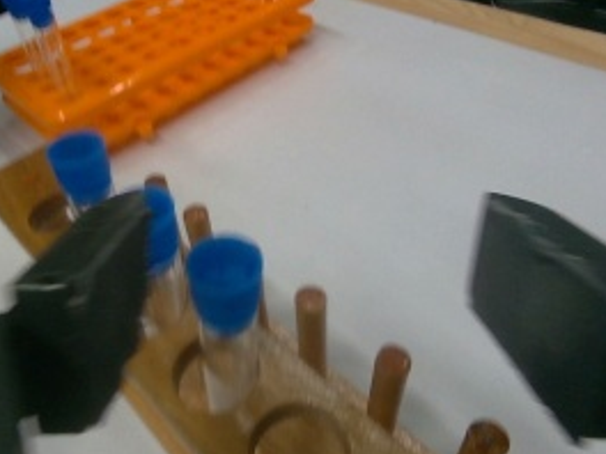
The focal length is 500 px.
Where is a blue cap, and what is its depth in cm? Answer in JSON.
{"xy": [226, 255], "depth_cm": 10.9}
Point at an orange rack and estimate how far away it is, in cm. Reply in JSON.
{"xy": [175, 42], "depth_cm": 36.5}
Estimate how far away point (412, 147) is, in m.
0.320
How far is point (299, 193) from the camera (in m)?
0.300
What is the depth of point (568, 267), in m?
0.070
